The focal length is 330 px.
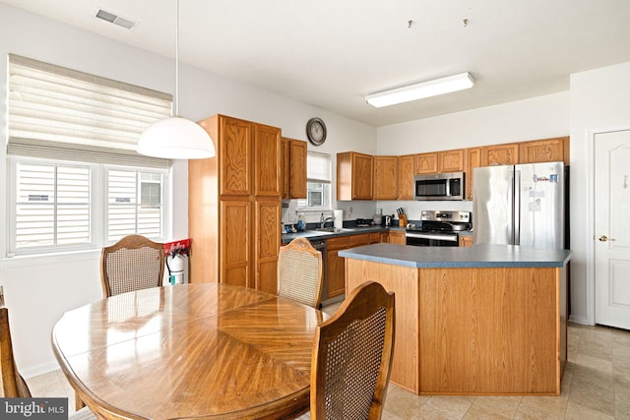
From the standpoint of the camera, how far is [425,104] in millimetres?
4785

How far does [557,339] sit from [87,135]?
3.92 meters

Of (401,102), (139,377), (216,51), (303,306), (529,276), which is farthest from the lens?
(401,102)

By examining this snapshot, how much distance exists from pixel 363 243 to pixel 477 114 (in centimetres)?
263

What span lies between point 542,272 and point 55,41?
404cm

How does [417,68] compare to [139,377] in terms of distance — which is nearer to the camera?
[139,377]

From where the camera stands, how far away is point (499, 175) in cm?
409

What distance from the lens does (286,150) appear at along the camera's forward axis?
4176 millimetres

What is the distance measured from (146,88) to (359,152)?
3422 millimetres

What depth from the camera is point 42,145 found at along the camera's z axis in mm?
2574

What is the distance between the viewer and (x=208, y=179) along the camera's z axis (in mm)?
3215

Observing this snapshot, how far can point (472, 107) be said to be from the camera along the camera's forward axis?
497cm

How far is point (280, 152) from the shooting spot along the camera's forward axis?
3.70 m

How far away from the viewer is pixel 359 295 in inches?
36.1

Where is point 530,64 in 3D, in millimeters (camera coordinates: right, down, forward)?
(2248, -1523, 3453)

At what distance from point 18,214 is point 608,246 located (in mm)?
5529

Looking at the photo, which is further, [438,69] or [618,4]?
[438,69]

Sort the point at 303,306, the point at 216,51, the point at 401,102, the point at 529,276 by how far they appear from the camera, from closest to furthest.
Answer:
the point at 303,306, the point at 529,276, the point at 216,51, the point at 401,102

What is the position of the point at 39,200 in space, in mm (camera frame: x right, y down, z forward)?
(-2191, -78, 2631)

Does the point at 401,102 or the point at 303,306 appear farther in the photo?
the point at 401,102

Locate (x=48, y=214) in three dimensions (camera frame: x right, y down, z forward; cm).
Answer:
(-216, 4, 268)

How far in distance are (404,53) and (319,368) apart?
3.19 metres

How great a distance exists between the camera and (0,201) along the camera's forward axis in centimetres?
243
